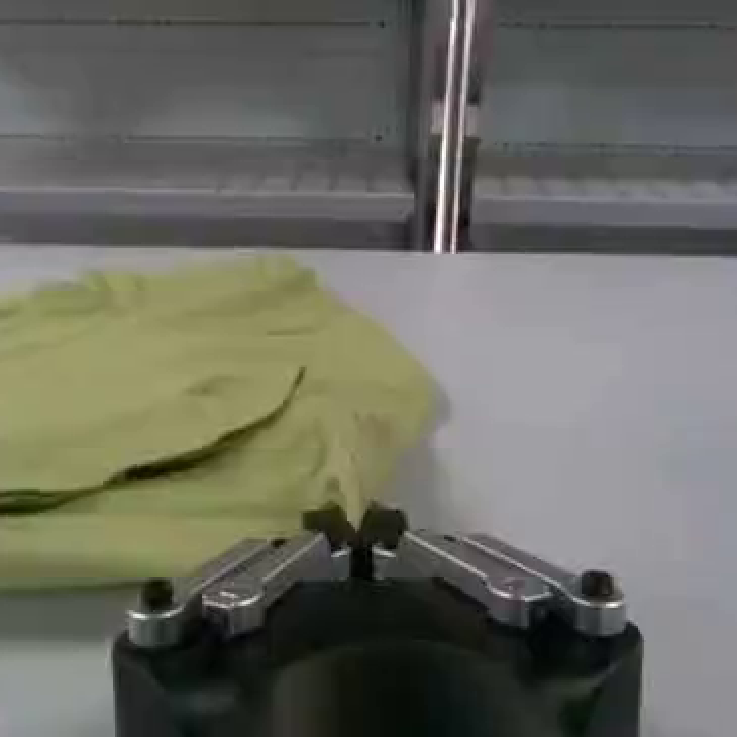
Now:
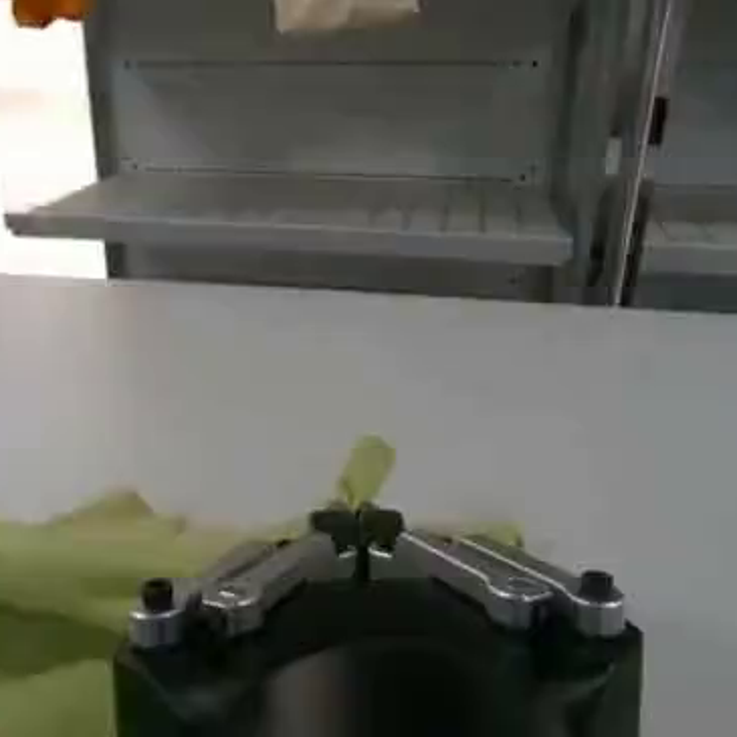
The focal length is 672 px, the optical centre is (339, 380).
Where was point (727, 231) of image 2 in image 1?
[555, 185]
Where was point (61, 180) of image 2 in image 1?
out of view
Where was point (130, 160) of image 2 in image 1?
out of view
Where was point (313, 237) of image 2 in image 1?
[164, 201]
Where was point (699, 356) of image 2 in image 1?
[480, 293]
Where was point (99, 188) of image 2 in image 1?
out of view
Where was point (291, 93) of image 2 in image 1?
[140, 55]
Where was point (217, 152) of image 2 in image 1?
[67, 117]
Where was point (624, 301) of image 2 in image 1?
[459, 253]
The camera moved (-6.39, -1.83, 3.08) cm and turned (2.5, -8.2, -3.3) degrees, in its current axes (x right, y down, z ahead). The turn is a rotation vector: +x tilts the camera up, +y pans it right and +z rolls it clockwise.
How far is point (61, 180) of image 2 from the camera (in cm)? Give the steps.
In image 1: out of view, so can't triangulate
Depth ≈ 173.0 cm
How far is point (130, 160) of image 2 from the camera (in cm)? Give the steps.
In image 1: out of view, so can't triangulate
Depth ≈ 140.3 cm
